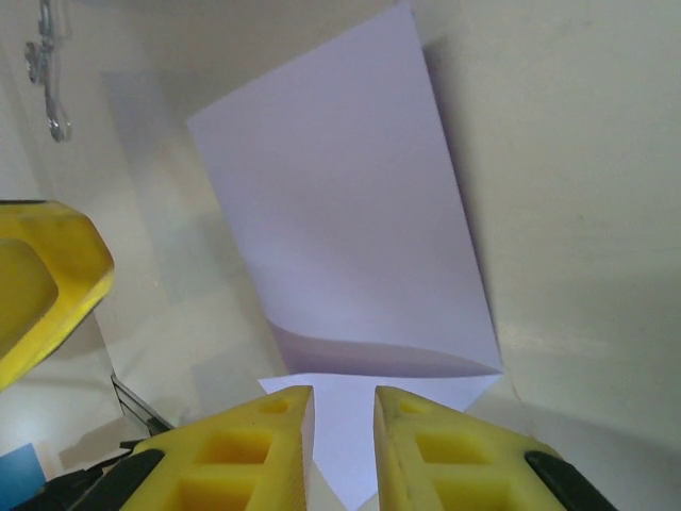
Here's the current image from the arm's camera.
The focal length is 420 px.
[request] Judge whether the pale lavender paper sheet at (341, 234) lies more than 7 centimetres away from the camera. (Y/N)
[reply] Y
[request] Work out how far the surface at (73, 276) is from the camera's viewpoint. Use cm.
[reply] Looking through the camera, the surface at (73, 276) is about 11.8 centimetres away.
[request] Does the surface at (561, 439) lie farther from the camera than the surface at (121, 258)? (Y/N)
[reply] N
